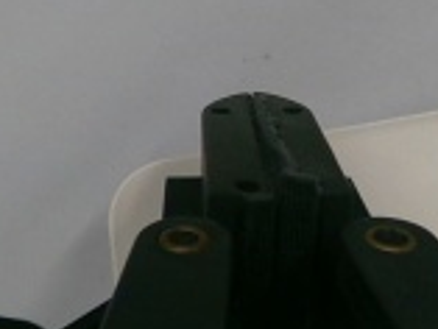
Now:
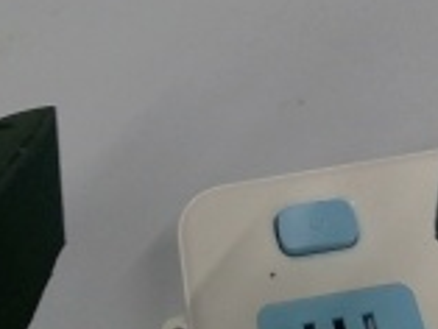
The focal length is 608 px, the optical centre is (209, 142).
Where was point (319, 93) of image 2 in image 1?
[286, 47]
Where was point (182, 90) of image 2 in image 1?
[122, 45]
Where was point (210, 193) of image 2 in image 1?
[148, 171]
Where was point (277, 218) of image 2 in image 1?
hidden
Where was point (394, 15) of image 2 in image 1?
out of view
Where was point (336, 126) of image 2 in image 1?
[306, 87]
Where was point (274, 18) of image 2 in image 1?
out of view
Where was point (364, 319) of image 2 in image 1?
out of view
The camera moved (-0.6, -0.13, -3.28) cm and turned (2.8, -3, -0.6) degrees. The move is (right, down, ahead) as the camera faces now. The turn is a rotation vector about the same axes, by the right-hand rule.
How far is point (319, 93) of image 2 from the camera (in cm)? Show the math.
Match in image 1: (286, 47)
Lens distortion: small
Without the rotation = (286, 47) rotated by (-2.8, 3, 0.6) degrees = (319, 78)
Parallax in y = 78 - 93 = -15 px
Pixels from centre = 78 - 142 = -64 px
Depth = (focal length * move down - pixels from centre * move ahead) / parallax = (608 * (-0.13) - (-64) * (-3.28)) / (-15) = (-79.04 - 209.92) / (-15) = -288.96 / (-15) = 19.3 cm
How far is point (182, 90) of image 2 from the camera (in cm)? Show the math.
Match in image 1: (122, 45)
Lens distortion: small
Without the rotation = (122, 45) rotated by (-2.8, 3, 0.6) degrees = (156, 75)
Parallax in x = 156 - 182 = -26 px
Pixels from centre = 156 - 209 = -53 px
Depth = (focal length * move right - pixels from centre * move ahead) / parallax = (608 * (-0.6) - (-53) * (-3.28)) / (-26) = (-364.8 - 173.84) / (-26) = -538.64 / (-26) = 20.7 cm
